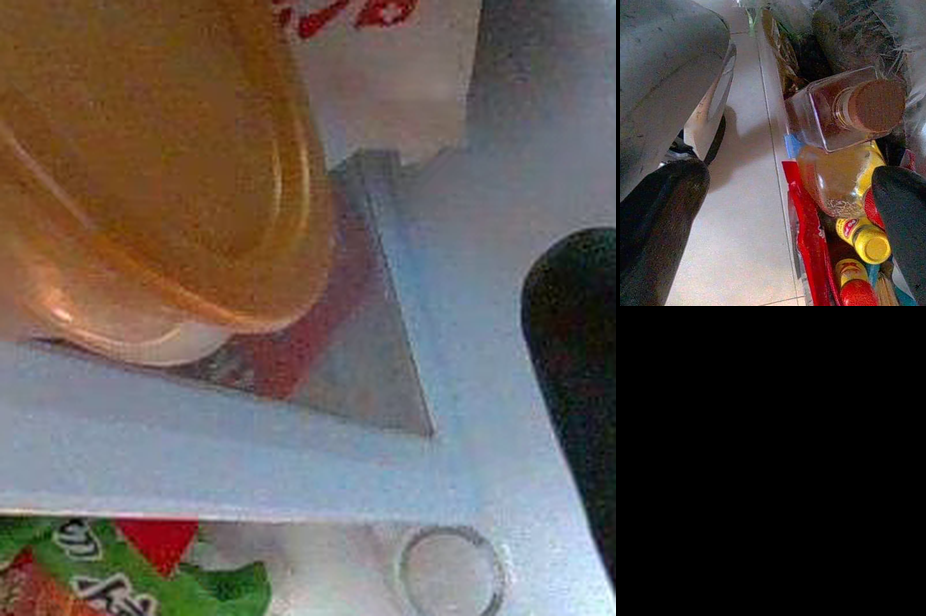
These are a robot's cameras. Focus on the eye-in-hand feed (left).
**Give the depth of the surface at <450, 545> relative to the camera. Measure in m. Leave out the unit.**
0.442

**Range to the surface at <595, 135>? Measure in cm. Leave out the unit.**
42.9

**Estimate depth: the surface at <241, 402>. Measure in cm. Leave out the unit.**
26.9

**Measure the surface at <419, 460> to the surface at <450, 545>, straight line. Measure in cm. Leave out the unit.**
7.7

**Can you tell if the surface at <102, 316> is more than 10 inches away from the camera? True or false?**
false

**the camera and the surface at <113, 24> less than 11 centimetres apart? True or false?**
false

